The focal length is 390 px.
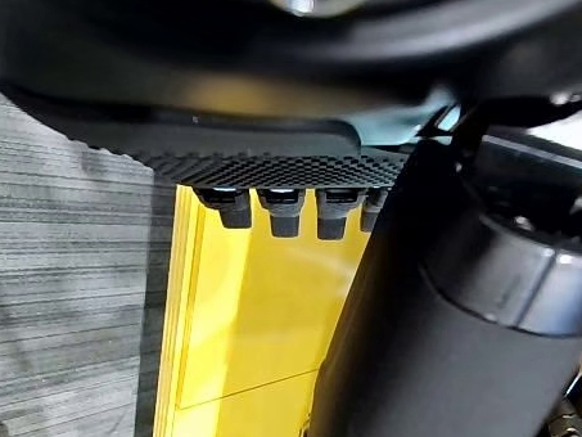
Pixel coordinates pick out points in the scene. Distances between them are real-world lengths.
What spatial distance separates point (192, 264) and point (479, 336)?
0.43m

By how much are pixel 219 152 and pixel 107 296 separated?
2.188 ft

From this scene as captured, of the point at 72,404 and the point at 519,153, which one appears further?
the point at 72,404

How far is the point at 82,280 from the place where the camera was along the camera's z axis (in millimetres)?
633

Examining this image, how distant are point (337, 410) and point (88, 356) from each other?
71.8 centimetres

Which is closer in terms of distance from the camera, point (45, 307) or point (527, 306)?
point (527, 306)

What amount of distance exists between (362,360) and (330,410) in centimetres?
1.7

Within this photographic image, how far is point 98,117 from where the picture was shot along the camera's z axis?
0.218 feet

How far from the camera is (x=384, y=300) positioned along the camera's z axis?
0.07 meters

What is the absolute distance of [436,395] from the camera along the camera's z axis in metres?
0.07

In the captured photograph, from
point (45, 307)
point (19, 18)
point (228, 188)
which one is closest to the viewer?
point (19, 18)

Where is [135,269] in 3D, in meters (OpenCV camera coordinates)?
(-0.264, 0.088, 0.677)

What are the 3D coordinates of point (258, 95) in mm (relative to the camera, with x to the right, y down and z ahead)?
(-5, -19, 63)

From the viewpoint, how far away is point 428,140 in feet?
0.25

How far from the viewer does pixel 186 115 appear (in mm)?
67

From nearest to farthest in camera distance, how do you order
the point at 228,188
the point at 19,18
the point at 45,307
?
the point at 19,18, the point at 228,188, the point at 45,307

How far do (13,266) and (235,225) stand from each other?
56.4 cm

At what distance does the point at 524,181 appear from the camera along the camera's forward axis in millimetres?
67

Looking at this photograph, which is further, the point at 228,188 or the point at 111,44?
the point at 228,188

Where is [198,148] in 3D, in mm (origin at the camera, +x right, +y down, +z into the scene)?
(-17, -13, 77)

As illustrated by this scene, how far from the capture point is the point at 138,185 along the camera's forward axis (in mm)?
641

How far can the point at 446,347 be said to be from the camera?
0.222ft

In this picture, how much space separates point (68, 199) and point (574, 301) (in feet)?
2.12
